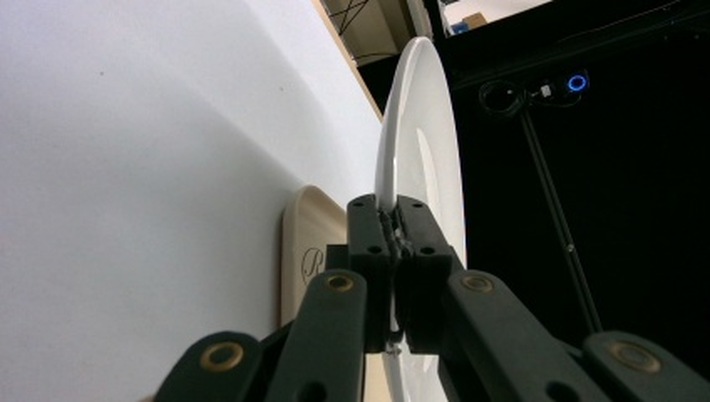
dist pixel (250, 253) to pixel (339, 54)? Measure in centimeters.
32.2 cm.
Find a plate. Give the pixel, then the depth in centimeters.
(417, 143), 24.1 cm
